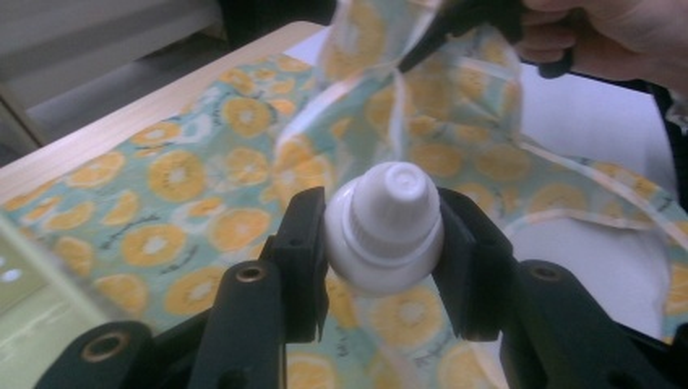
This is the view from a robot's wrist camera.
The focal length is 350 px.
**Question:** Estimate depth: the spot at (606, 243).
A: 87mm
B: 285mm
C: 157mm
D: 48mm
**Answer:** B: 285mm

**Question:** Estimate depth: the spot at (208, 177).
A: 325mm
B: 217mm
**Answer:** A: 325mm

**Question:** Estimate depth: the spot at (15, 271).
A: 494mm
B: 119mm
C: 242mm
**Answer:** C: 242mm

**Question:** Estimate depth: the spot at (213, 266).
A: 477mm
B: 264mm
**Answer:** B: 264mm

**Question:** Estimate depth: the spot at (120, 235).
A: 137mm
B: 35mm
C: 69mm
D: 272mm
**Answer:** D: 272mm

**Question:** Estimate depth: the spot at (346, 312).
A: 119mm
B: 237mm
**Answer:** B: 237mm

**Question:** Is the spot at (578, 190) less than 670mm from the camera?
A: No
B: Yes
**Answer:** B: Yes

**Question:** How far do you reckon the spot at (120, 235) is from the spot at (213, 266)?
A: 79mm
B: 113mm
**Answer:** A: 79mm

